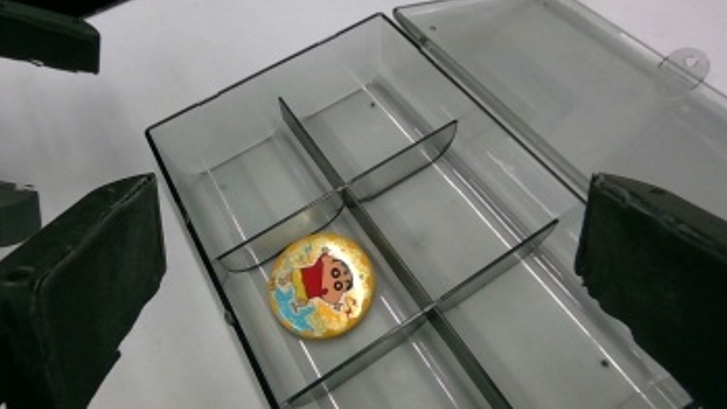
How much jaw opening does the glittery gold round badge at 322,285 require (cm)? 4.3 centimeters
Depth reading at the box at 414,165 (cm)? 20.5 centimeters
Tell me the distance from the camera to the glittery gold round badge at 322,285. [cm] 18.2 centimeters
